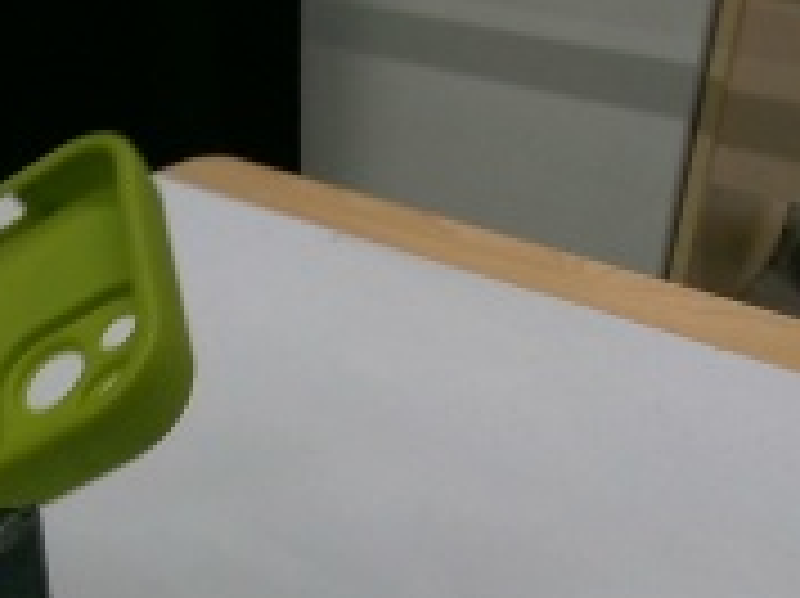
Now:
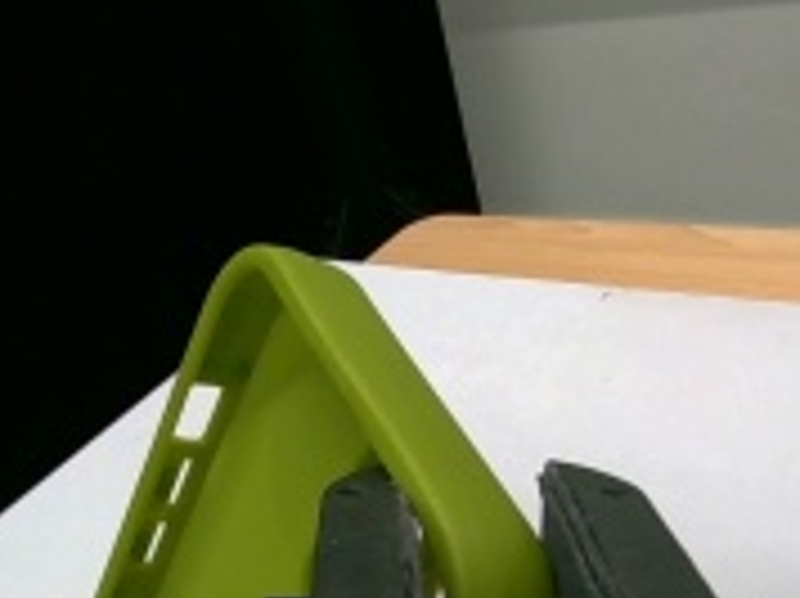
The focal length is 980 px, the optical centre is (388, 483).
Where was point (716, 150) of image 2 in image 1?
[515, 214]
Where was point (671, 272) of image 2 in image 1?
[402, 241]
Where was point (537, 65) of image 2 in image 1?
[377, 91]
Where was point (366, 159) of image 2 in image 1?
[197, 127]
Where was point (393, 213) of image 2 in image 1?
hidden
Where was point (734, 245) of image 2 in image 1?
[459, 234]
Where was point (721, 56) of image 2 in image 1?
[535, 131]
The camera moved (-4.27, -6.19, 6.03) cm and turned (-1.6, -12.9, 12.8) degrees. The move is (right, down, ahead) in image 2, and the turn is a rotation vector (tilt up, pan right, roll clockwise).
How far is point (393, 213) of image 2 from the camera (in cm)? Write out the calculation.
In image 1: hidden, so can't triangulate
Depth by eye ≈ 157.6 cm
